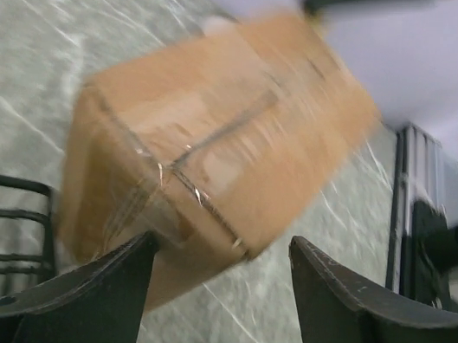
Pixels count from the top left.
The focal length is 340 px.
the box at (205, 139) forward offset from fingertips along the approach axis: 0.04 m.
